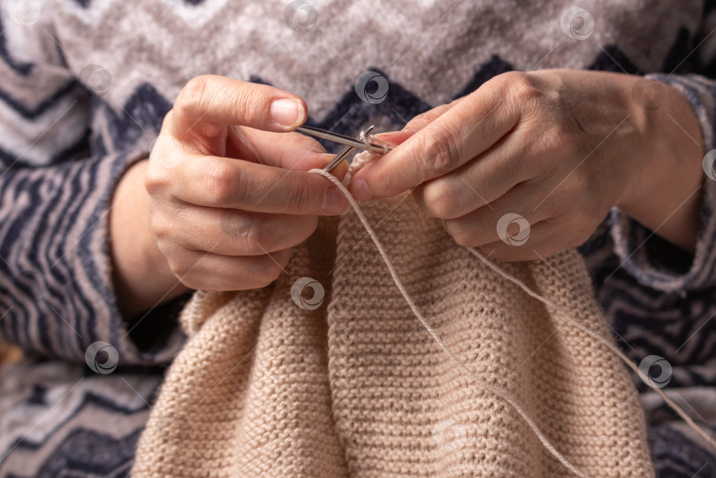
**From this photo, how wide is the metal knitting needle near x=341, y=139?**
0.4 cm

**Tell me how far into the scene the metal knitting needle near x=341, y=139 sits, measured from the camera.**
34.0 cm

